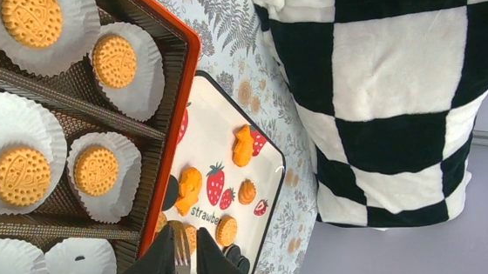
> Is the gripper's left side, from the camera's view, the side facing the white paper liner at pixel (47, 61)?
1: no 2: yes
2: yes
> If you cropped rows off the bottom of the photo one at a time, which of the white paper liner or the round cookie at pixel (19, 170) would disappear first?
1: the round cookie 2: the white paper liner
1: the round cookie
> Dragging the white paper liner to the right in the image: toward the centre or away from the centre?
1: away from the centre 2: toward the centre
2: toward the centre
> If you ran np.fliplr on the photo, which side would the round cookie appear on, right or left?
1: left 2: right
2: right
> To look directly at the round cookie, should a person facing the camera head-on turn right or left?
1: left 2: right
2: right
